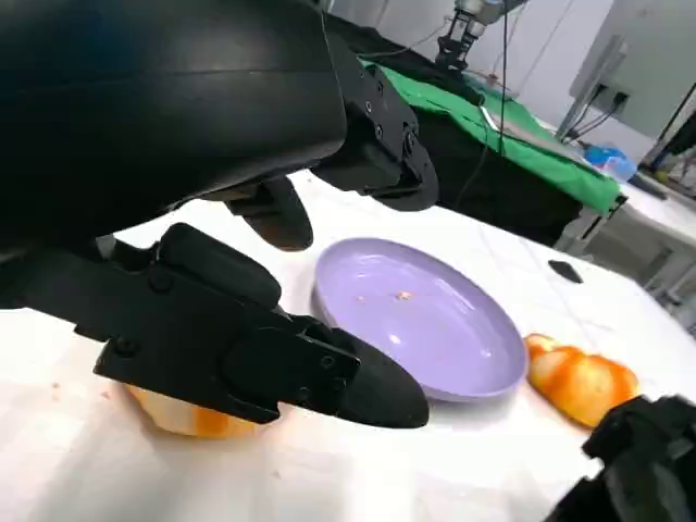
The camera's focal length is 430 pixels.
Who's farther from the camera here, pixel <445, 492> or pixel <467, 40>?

pixel <467, 40>

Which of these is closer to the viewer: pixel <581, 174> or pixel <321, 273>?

pixel <321, 273>

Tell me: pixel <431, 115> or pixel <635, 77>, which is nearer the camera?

pixel <431, 115>

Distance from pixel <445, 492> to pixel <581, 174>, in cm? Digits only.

87.7

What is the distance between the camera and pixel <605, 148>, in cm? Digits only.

133.9

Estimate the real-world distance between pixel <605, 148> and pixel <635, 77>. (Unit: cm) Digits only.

22.3

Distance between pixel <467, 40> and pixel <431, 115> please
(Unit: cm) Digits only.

55.8

